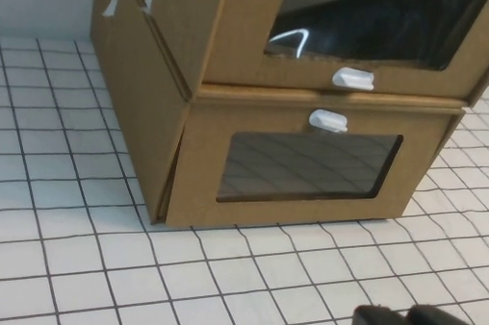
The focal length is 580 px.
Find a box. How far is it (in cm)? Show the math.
Pixel: (359, 173)
Opposite edges: (111, 96), (410, 195)
Size in the image = sqrt((410 - 111)^2 + (195 - 96)^2) = 315 px
True size ≈ 34.0 cm
Depth = focal length * true size / size in the image = 580 * 34.0 / 315 = 62.6 cm
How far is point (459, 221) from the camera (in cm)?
66.7
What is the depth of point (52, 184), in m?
0.558
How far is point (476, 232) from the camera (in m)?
0.661
